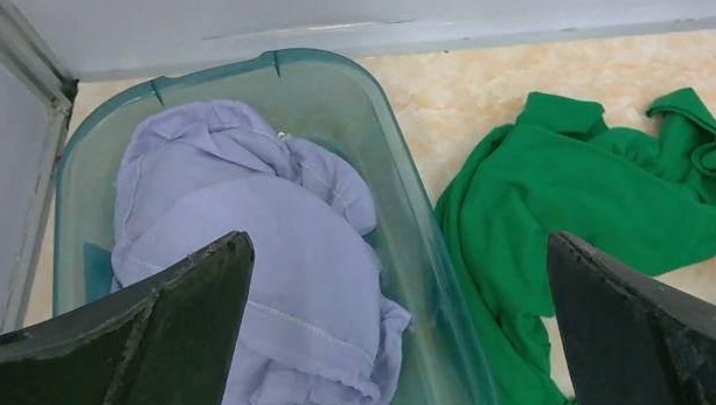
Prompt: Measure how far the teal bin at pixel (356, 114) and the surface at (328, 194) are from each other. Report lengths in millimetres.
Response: Roughly 70 mm

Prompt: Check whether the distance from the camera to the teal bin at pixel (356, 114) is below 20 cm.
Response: Nope

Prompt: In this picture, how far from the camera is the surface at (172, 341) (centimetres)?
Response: Roughly 10.2 cm

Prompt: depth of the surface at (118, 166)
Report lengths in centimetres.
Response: Roughly 41.5 cm

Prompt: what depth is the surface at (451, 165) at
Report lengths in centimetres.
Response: Roughly 45.9 cm

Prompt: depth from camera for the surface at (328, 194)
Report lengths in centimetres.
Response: Roughly 42.0 cm

